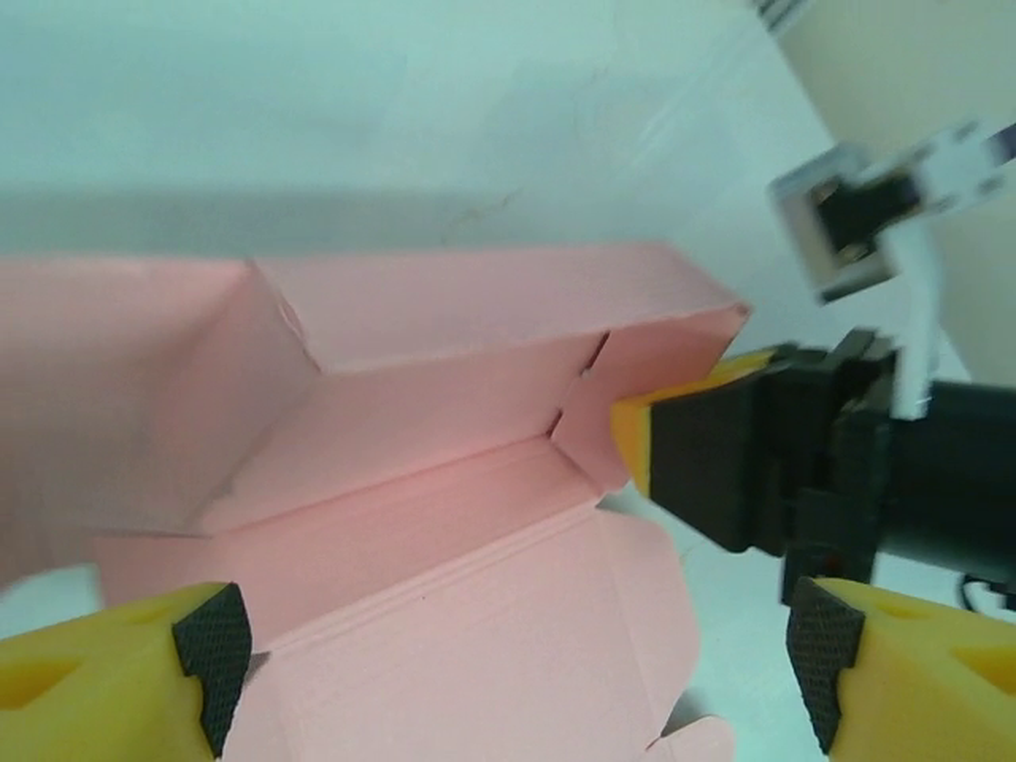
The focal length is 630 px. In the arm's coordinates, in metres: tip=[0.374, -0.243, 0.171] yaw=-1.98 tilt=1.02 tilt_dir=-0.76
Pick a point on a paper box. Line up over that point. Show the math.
Paper box: pixel (450, 604)
Spot straight below the gripper: (323, 659)
Offset right in the image ~ 0.043 m
Offset up in the image ~ 0.020 m
Image right, in the arm's axes = (cos(yaw), sin(yaw)) = (cos(-1.98), sin(-1.98)) = (-0.398, -0.917)
Image up, in the arm's axes = (-sin(yaw), cos(yaw)) = (0.917, -0.398)
Move = offset right * image right + offset up * image up = 0.043 * (-0.398, -0.917) + 0.020 * (0.917, -0.398) = (0.001, -0.047) m
Target = tip + move = (0.374, -0.243) + (0.001, -0.047) = (0.375, -0.290) m
Distance to move = sqrt(0.001**2 + (-0.047)**2) = 0.047 m
Lined up already (within 0.02 m)? 0.047 >= 0.02, so no
